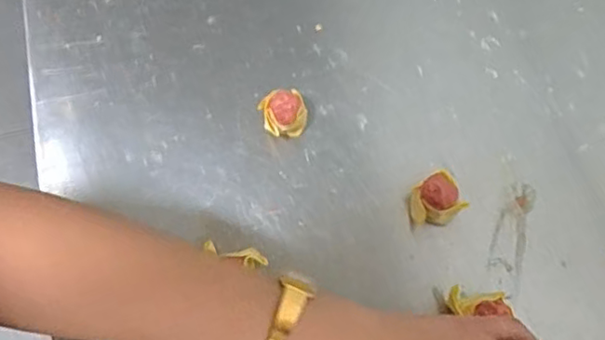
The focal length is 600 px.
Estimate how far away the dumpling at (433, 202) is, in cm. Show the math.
Endpoints: (409, 219), (458, 186)
True span ≈ 4.5 cm
Span in the image = √((458 − 409)² + (219 − 186)²) = 59 px
Depth = focal length × true span ÷ span in the image = 600 × 4.5 ÷ 59 = 45.8 cm
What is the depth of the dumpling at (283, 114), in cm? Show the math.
Endpoints: (258, 109), (307, 109)
True span ≈ 4.0 cm
Span in the image = 307 − 258 = 49 px
Depth = focal length × true span ÷ span in the image = 600 × 4.0 ÷ 49 = 49.0 cm
